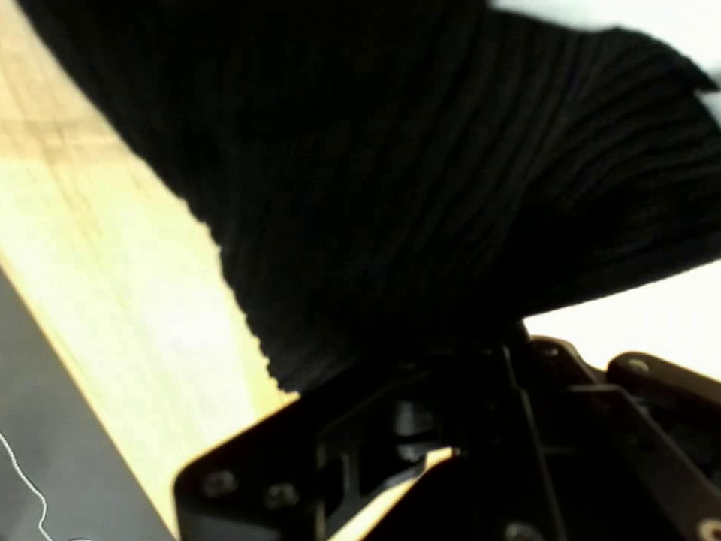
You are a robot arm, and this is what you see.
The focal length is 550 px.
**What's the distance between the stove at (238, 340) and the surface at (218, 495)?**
I don't see the stove anywhere in the frame.

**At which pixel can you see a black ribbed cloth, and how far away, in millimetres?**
(355, 187), 142 millimeters

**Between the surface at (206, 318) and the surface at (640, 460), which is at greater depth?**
the surface at (206, 318)

